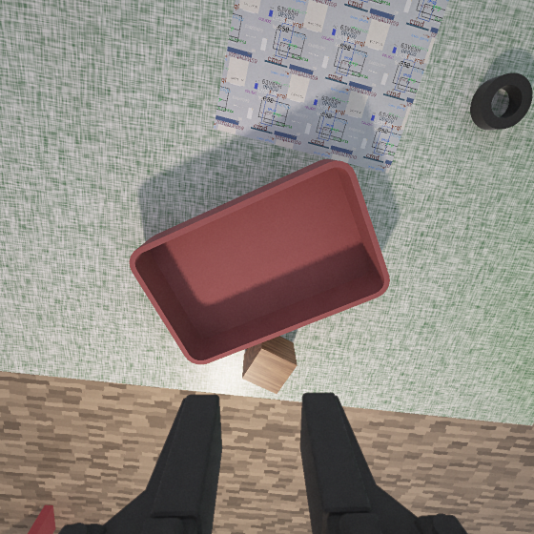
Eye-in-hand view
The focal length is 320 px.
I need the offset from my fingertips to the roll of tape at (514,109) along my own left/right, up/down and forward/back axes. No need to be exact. right 0.28 meters / up 0.12 meters / forward 0.31 meters
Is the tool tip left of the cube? yep
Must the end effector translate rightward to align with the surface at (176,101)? nope
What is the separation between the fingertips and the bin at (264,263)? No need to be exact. 0.33 meters
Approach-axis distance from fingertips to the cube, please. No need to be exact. 0.27 meters
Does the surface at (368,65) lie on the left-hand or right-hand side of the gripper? right
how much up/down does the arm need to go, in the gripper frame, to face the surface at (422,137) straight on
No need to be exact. up 0.10 meters
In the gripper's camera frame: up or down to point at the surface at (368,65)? up
